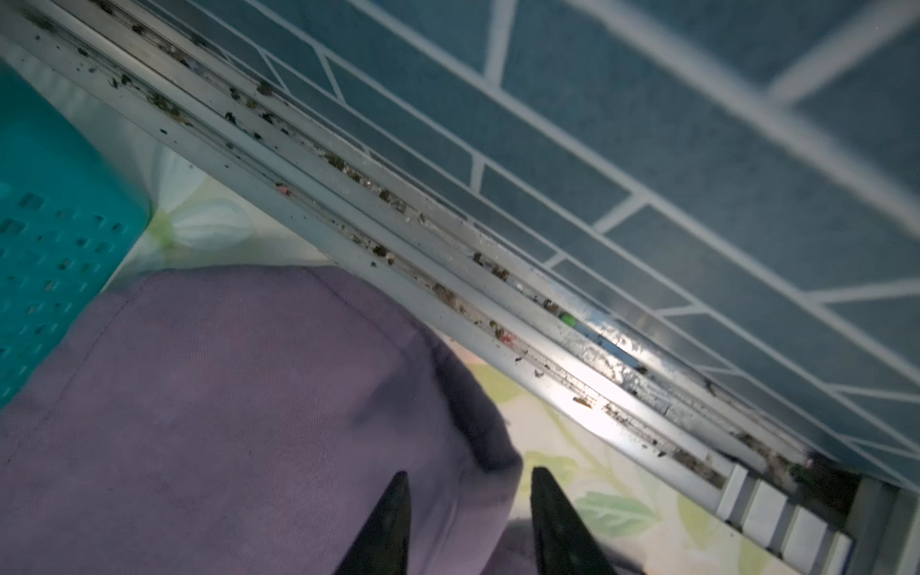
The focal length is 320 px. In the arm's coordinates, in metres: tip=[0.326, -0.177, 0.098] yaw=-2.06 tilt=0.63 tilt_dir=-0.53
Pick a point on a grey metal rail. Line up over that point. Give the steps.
Grey metal rail: at (448, 249)
Where the gripper would land: (458, 421)
Error right in the image ≈ -0.007 m
Error up in the image ≈ 0.106 m
Image right, in the arm's axes = (cos(yaw), sin(yaw)) = (cos(-2.06), sin(-2.06)) = (-0.470, -0.883)
Image up, in the arm's axes = (-sin(yaw), cos(yaw)) = (0.883, -0.470)
Move = error right × image right + error up × image up = -0.007 × (-0.470, -0.883) + 0.106 × (0.883, -0.470) = (0.097, -0.044) m
Target = tip + move = (0.326, -0.177) + (0.097, -0.044) = (0.423, -0.221) m
Distance to move = √(0.097² + (-0.044)²) = 0.107 m
Lined up before the move (within 0.02 m)? 0.107 ≥ 0.02, so no
